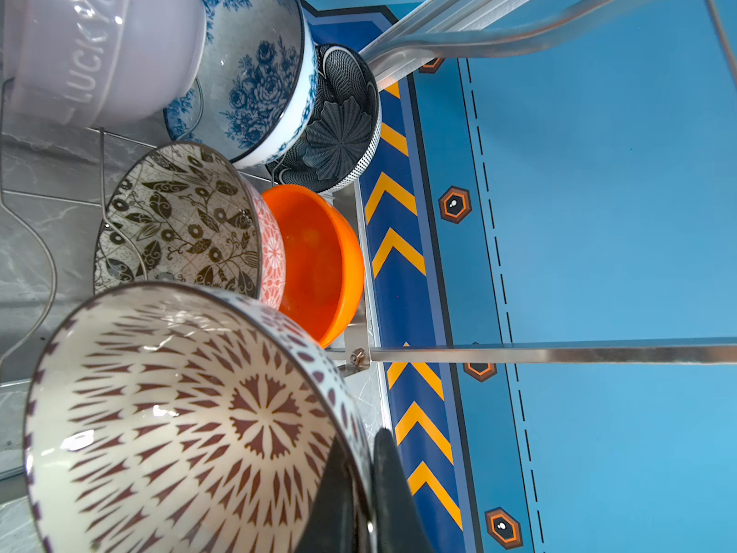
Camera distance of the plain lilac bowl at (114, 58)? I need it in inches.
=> 4.7 inches
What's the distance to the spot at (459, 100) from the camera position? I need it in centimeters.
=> 40.5 centimeters
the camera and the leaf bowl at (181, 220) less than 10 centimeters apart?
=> no
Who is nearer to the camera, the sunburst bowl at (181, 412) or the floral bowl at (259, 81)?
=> the sunburst bowl
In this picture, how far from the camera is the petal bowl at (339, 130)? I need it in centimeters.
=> 29.4 centimeters
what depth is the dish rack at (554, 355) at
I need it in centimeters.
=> 20.1 centimeters
